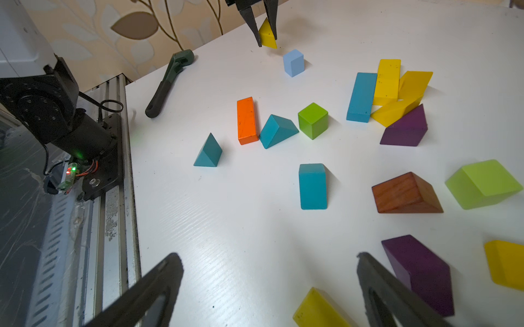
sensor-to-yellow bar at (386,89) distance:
26.9cm
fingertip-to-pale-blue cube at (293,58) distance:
33.7cm
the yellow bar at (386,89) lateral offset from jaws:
Right by 17.4cm
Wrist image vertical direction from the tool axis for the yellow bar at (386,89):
Up
